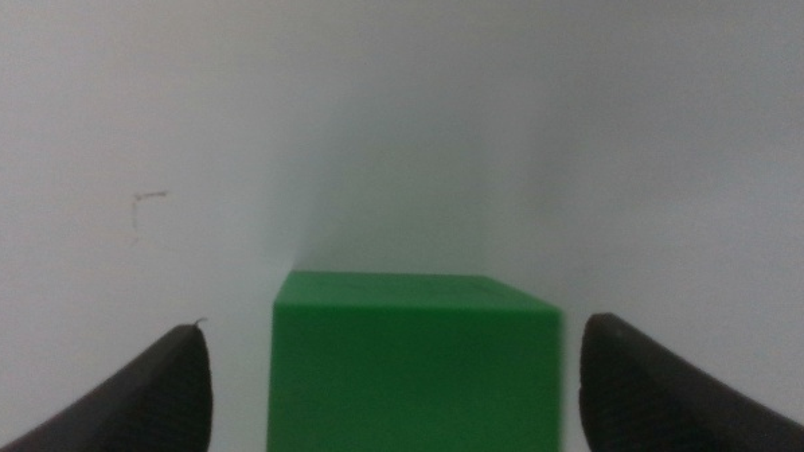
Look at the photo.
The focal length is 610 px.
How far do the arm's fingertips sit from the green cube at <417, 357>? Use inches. 0.3 in
